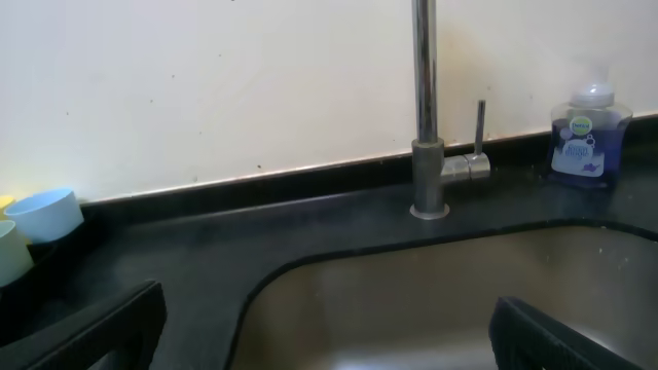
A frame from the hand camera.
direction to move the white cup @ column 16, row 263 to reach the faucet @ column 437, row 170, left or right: right
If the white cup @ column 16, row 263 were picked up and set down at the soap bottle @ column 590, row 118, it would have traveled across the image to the right.
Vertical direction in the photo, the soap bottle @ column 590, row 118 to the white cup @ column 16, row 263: down.
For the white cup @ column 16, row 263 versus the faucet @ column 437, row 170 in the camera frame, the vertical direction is down.
